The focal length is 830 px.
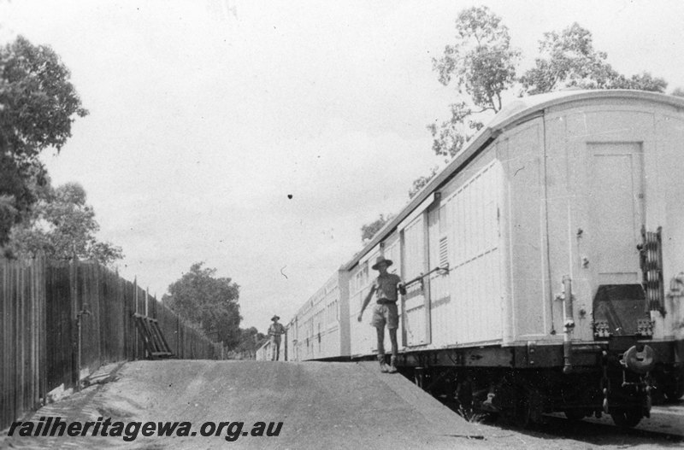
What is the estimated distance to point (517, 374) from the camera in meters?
9.94

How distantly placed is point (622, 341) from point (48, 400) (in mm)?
7020

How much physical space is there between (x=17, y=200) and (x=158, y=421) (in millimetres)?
4055

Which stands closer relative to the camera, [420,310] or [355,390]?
[355,390]

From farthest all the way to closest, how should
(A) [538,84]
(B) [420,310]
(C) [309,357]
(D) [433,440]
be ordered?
1. (C) [309,357]
2. (A) [538,84]
3. (B) [420,310]
4. (D) [433,440]

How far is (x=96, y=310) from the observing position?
45.1ft

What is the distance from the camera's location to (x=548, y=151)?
9.45 metres

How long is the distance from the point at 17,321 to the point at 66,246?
773 inches

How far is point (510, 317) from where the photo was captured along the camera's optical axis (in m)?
9.12

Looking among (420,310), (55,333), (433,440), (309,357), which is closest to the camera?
(433,440)

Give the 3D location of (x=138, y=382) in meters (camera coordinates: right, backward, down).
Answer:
(-2.93, -12.05, 2.28)

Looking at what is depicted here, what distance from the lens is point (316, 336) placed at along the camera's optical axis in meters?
28.4

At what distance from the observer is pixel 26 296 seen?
9750 mm

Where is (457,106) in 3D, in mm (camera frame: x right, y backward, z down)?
(3013, -21688, -3091)

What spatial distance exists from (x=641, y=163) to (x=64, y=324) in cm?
783

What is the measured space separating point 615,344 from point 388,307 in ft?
14.8

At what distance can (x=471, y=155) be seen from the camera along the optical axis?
10547 millimetres

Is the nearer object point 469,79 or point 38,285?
point 38,285

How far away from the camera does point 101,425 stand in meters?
9.77

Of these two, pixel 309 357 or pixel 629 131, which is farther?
pixel 309 357

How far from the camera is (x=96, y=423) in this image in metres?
9.76

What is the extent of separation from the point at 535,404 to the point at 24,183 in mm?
7636

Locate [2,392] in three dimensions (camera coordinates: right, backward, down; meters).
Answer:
(-3.57, -8.77, 1.76)
